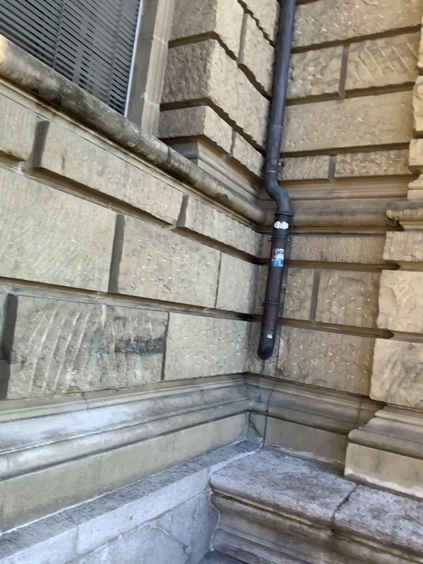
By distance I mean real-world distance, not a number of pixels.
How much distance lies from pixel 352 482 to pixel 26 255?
8.39 ft

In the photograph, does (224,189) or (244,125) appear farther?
(244,125)

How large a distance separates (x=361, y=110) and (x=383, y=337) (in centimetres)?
195

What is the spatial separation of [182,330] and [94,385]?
0.86m

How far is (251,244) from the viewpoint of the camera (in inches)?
156

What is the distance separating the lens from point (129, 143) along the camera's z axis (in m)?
2.53

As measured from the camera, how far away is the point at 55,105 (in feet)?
7.09

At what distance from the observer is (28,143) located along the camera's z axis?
198cm

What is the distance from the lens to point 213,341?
350cm

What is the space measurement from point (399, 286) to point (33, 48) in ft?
9.61

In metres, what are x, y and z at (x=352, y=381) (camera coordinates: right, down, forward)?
(1.10, 0.82, 3.63)

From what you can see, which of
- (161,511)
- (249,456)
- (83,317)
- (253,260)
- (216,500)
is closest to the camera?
(83,317)

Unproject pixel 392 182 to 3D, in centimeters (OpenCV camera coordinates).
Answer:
(148, -76, 381)

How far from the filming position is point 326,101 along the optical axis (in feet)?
13.7

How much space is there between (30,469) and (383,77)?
3.87 m

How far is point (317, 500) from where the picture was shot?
2859 millimetres

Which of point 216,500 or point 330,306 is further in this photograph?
point 330,306

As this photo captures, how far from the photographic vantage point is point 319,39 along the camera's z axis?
4285 mm

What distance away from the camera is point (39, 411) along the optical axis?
2.21 metres

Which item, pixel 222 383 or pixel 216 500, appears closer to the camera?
pixel 216 500

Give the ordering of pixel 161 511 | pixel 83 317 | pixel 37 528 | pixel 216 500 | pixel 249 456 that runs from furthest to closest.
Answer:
pixel 249 456 → pixel 216 500 → pixel 161 511 → pixel 83 317 → pixel 37 528

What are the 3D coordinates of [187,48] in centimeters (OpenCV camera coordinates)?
(-18, -175, 359)

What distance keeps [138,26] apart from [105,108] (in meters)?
1.65
